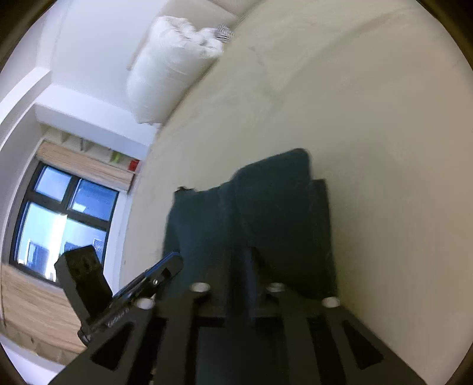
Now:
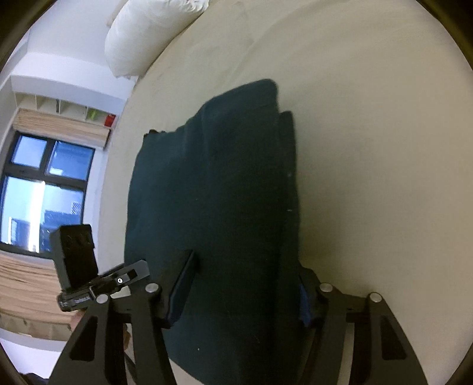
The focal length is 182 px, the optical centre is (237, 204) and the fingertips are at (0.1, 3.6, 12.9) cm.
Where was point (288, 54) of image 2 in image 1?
[311, 107]
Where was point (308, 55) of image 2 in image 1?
[331, 107]
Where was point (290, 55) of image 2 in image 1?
[313, 108]
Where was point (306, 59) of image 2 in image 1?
[330, 111]
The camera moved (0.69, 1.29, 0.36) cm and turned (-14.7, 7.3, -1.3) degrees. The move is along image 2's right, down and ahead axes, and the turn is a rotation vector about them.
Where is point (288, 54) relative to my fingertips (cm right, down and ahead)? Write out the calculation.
Same point in image 1: (311, 107)
Lens distortion: too large to triangulate
Estimated depth ≈ 15.6 cm
Right of the camera ≈ 6.2 cm
Down from the camera ≈ -18.0 cm
From the fingertips = (right, down, depth) − fingertips = (6.2, -18.0, 15.6) − (0.1, 3.6, 12.9) = (6.1, -21.6, 2.7) cm
Would the fingertips close on that exact spot? no
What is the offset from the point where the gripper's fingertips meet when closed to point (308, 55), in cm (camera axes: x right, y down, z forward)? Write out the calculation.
Same point in image 1: (331, 107)
Lens distortion: too large to triangulate
Estimated depth ≈ 13.8 cm
Right of the camera ≈ 7.8 cm
Down from the camera ≈ -16.4 cm
From the fingertips = (right, down, depth) − fingertips = (7.8, -16.4, 13.8) − (0.1, 3.6, 12.9) = (7.7, -20.0, 0.9) cm
Would the fingertips close on that exact spot? no
